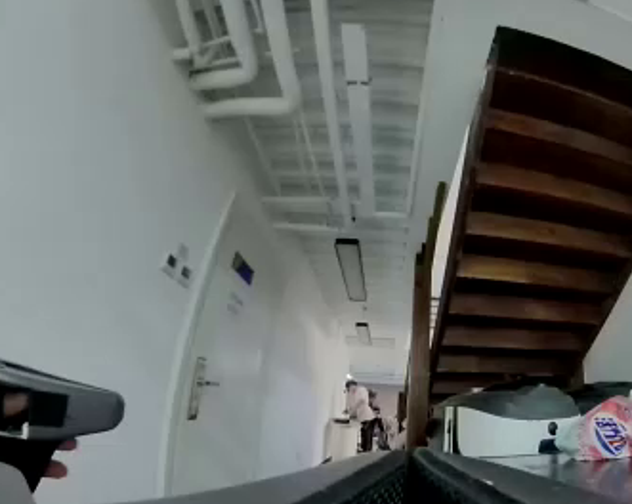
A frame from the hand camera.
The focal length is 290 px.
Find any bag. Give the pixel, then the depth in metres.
[608, 432], 0.38 meters
